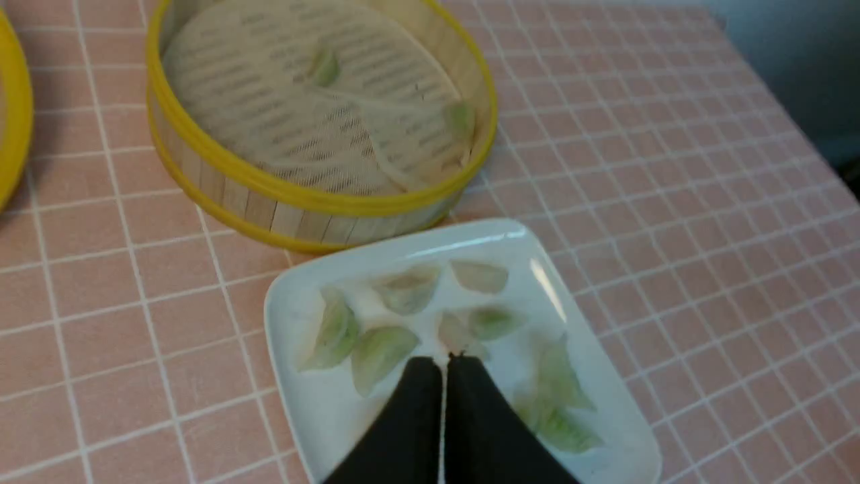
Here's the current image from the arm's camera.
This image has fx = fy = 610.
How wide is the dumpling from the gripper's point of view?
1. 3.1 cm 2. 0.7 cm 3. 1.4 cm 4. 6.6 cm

1. 3.1 cm

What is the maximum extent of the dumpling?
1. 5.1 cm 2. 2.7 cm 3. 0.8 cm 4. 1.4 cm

1. 5.1 cm

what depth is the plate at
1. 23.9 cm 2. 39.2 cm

2. 39.2 cm

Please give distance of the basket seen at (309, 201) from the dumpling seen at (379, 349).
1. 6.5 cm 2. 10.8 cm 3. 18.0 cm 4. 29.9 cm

2. 10.8 cm

